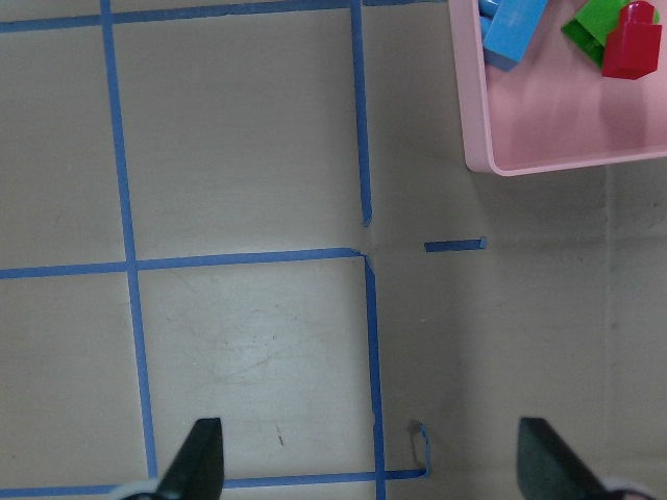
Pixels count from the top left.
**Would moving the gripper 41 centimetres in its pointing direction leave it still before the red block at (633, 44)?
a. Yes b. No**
b

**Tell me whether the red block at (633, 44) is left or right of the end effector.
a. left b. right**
b

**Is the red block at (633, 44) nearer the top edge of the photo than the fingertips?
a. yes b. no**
a

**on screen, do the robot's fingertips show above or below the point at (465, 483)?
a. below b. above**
b

